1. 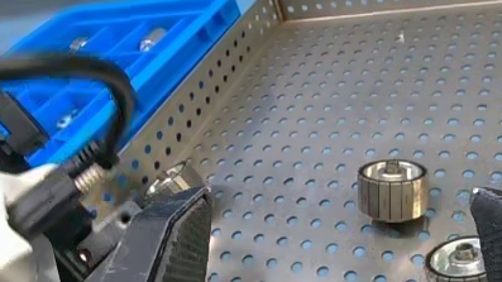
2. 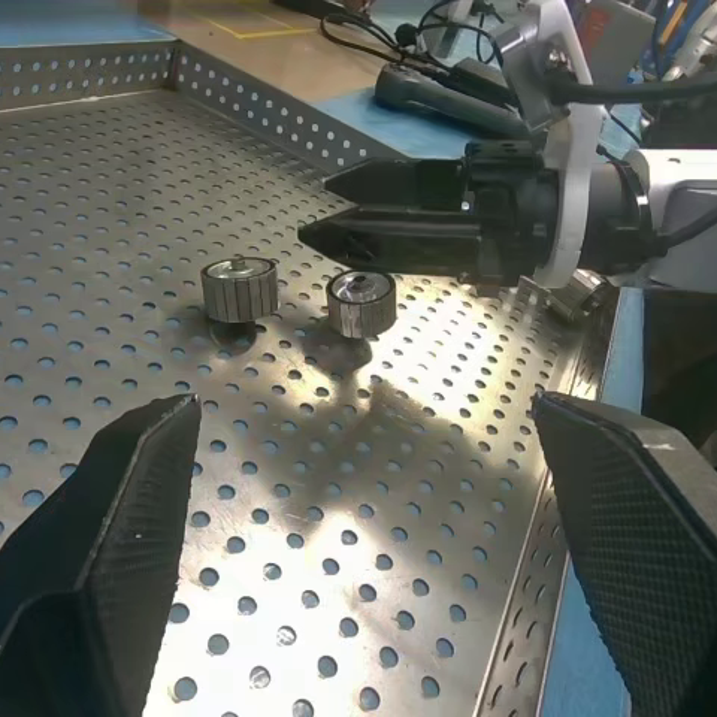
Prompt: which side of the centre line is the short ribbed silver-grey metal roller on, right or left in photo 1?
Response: right

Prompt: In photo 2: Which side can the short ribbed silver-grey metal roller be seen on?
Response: left

